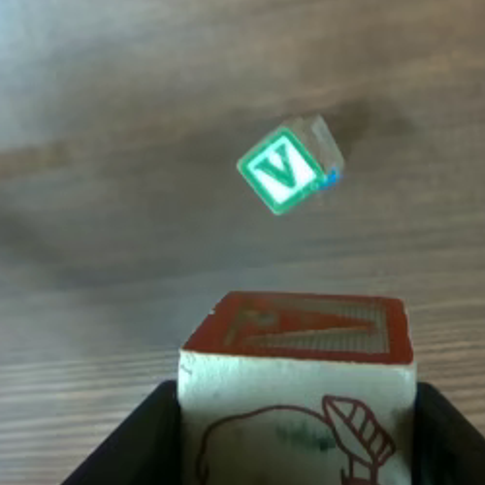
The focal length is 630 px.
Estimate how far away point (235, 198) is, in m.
0.346
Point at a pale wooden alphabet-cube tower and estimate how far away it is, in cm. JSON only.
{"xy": [297, 367], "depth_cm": 8.2}
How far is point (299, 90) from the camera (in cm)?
32.3
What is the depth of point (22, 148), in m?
0.361
